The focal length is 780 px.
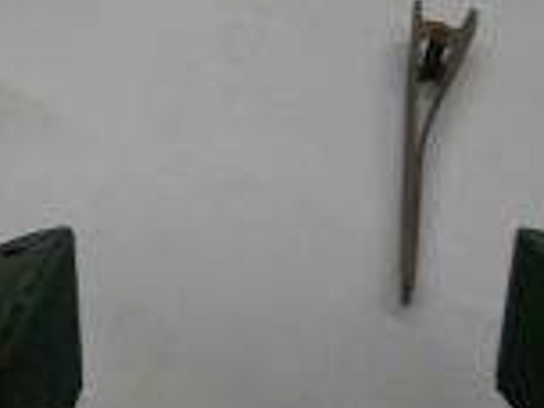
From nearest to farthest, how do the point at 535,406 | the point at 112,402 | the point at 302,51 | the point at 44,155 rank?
1. the point at 535,406
2. the point at 112,402
3. the point at 44,155
4. the point at 302,51

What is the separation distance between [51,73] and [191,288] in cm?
7.2

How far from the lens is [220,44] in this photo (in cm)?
19.3

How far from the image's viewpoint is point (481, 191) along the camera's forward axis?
16.3 centimetres

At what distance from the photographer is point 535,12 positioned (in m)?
0.20

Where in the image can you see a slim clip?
(413, 166)

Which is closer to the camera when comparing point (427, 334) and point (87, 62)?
point (427, 334)

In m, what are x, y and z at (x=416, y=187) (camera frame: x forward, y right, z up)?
(0.163, 0.029, 0.003)

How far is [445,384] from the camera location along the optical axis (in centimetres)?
13.5

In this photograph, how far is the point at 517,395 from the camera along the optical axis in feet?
0.32

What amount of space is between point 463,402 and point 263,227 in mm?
51

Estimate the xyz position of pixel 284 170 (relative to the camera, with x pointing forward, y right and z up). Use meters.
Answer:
(0.167, 0.002, 0.007)

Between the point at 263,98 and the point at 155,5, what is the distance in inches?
1.77

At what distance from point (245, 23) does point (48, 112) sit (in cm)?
5.5

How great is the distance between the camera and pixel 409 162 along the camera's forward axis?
6.57 inches

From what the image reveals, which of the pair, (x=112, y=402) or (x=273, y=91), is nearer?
(x=112, y=402)

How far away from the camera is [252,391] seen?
0.438 ft

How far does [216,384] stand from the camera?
0.441 ft
